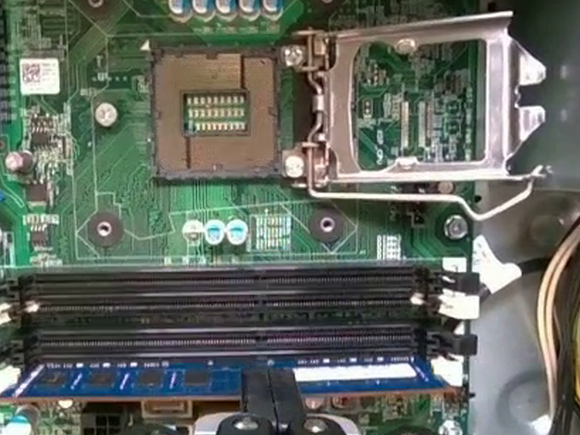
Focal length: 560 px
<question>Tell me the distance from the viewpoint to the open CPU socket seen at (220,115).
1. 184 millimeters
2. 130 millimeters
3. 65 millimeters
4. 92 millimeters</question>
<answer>1.</answer>
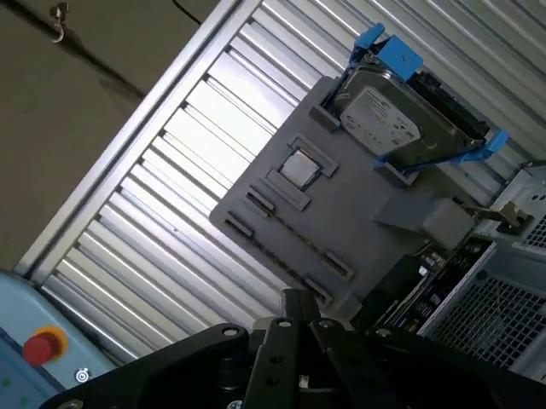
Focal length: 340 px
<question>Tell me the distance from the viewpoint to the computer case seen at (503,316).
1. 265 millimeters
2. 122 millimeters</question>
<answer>1.</answer>
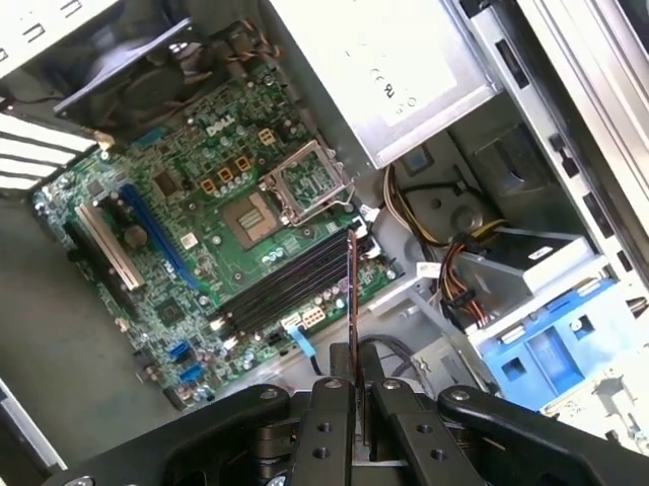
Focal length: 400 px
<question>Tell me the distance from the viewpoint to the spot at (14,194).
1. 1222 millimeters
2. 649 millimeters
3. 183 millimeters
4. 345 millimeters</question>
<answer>4.</answer>
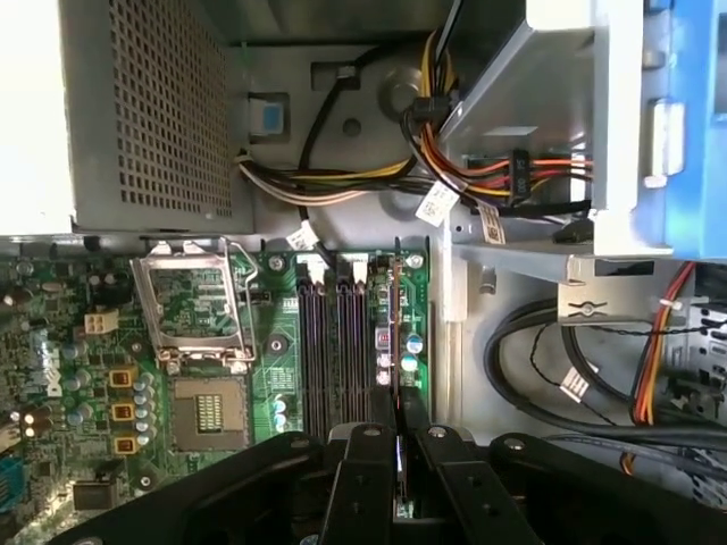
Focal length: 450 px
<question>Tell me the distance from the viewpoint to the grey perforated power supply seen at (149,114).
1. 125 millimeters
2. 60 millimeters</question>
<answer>1.</answer>
